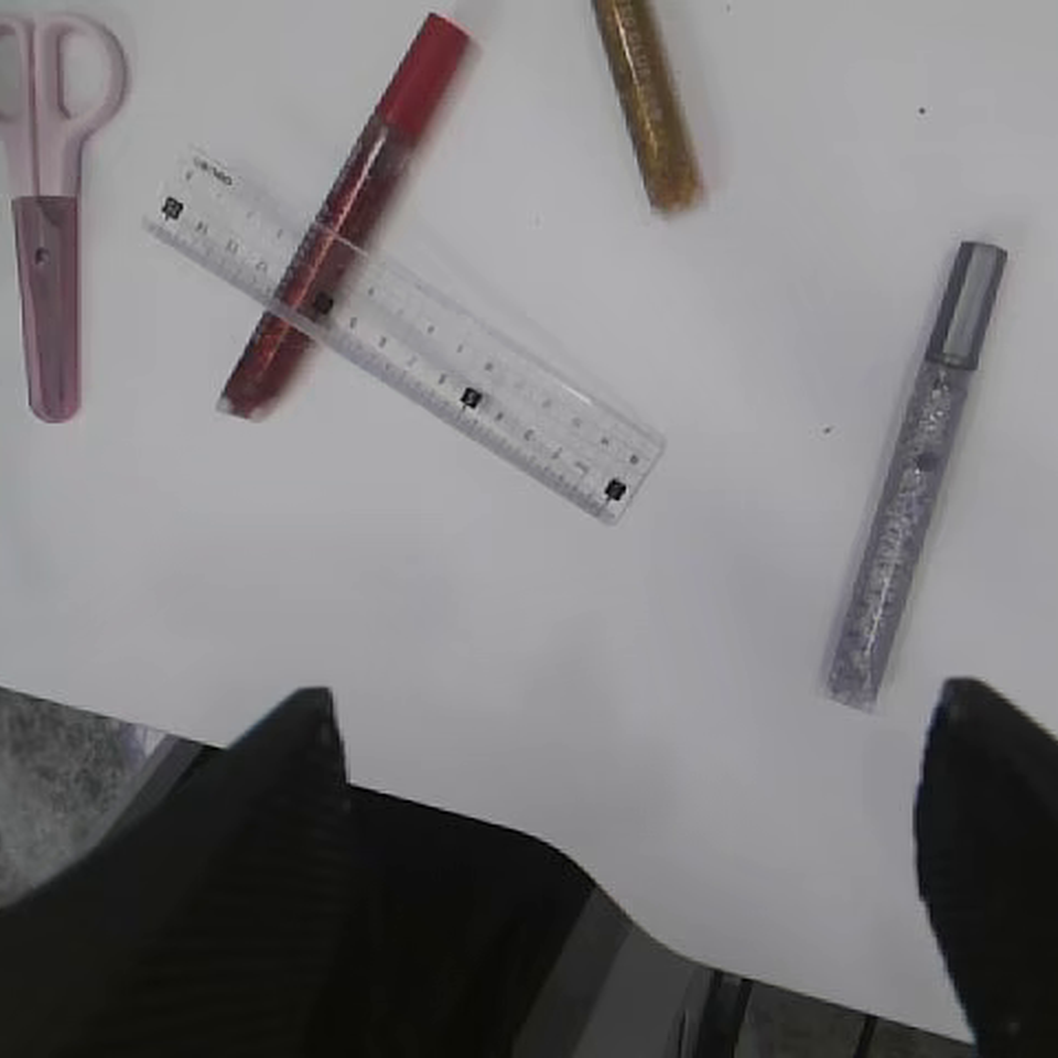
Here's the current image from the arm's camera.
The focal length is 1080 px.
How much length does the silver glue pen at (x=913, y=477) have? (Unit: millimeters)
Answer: About 129 mm.
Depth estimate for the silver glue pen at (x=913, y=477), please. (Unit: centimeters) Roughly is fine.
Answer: About 29 cm.
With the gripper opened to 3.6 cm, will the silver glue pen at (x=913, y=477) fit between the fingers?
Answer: Yes.
